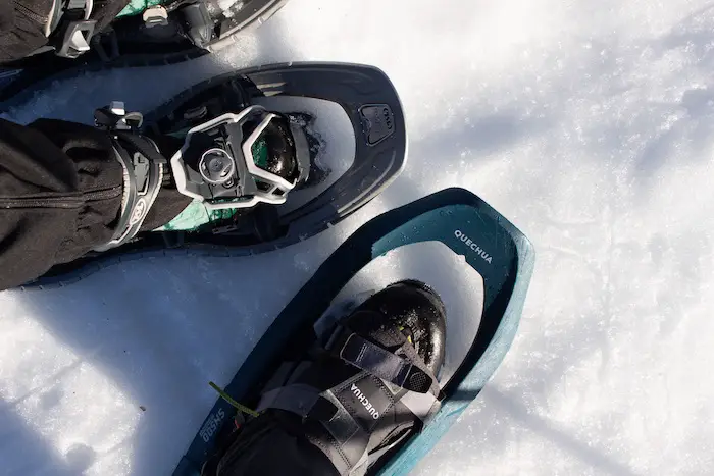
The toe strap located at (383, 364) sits 104.5 centimeters from the camera.
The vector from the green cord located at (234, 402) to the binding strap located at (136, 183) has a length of 28.8 centimeters.
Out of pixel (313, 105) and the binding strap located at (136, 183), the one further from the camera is pixel (313, 105).
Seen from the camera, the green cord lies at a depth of 108.5 centimeters.
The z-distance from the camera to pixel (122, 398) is 115.8 centimeters.
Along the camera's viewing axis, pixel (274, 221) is 113.9 centimeters out.
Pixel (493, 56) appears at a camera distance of 118.0 centimeters.
